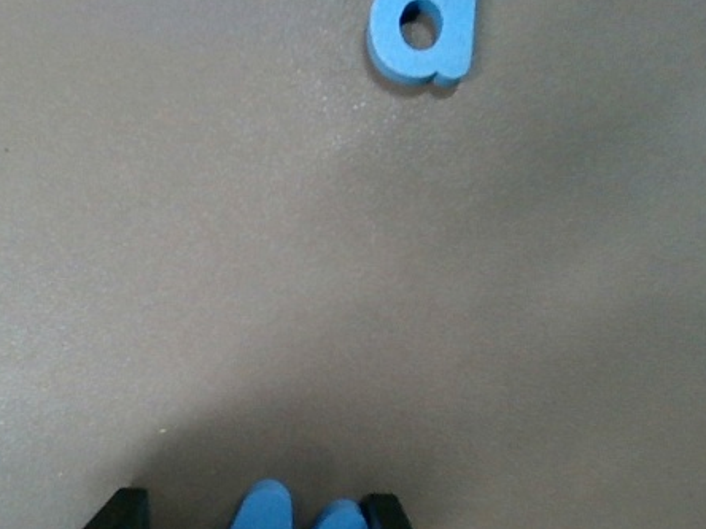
[request] How far does pixel (166, 512) lie from the point of view of this shot? Measure in inches. Return JSON.
[reply] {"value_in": 5.7}
[request] Estimate the camera's range to pixel (514, 429). Measure in inches. Return JSON.
[reply] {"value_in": 6.0}
[request] For this image, determine the depth of pixel (374, 450). Measure in inches. Return JSON.
[reply] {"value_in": 5.9}
